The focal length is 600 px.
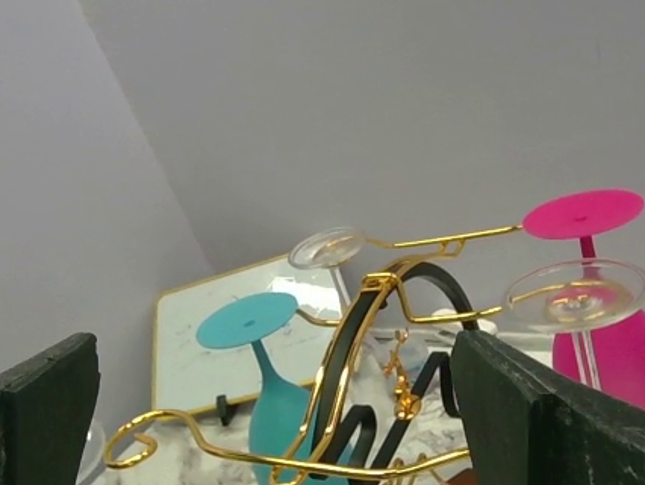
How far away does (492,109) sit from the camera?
655 millimetres

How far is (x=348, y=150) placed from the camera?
0.774 m

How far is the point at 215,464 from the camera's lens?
2.370 ft

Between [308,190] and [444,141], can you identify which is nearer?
[444,141]

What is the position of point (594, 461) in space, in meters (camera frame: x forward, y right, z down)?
(0.080, 0.037, 0.030)

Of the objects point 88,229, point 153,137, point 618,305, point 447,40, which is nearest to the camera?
point 618,305

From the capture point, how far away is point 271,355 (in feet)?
2.654

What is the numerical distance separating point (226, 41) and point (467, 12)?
320 millimetres

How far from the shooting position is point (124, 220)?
35.36 inches

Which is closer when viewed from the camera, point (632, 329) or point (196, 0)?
point (632, 329)

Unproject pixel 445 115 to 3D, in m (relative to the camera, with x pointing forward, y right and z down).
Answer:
(0.685, 0.139, -0.142)

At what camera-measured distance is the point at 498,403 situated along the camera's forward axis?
0.117 meters

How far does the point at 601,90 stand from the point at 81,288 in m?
0.691

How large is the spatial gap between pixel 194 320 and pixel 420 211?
1.217 ft

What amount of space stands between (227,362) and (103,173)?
335 millimetres

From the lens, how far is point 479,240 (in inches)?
29.29

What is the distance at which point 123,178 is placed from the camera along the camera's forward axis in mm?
905

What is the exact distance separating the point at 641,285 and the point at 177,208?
0.802 metres

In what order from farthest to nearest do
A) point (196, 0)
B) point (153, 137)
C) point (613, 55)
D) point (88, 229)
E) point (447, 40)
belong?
1. point (153, 137)
2. point (88, 229)
3. point (196, 0)
4. point (447, 40)
5. point (613, 55)

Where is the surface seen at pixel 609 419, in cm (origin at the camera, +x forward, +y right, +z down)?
(8.8, 4.3, 2.6)

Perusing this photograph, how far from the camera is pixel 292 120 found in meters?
0.795

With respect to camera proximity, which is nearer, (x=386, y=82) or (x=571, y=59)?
(x=571, y=59)

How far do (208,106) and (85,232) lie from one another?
0.252m
